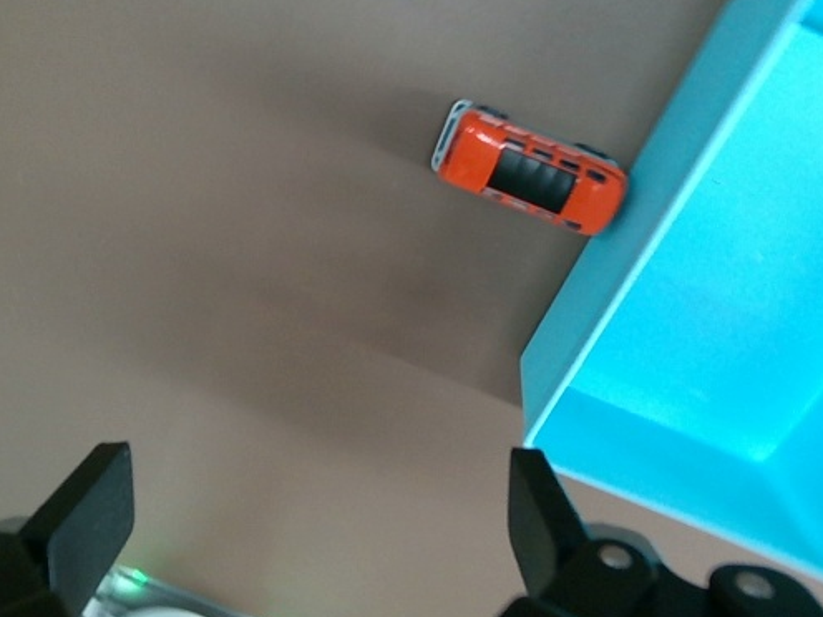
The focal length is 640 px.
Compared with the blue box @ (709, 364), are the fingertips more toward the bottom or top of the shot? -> Bottom.
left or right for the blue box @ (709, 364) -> Right.
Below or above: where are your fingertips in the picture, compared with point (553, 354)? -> Below.
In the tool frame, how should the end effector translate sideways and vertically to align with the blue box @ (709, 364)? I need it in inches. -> Right 10.8 in, then down 3.1 in.
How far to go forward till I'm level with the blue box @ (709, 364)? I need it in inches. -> 12.3 in.
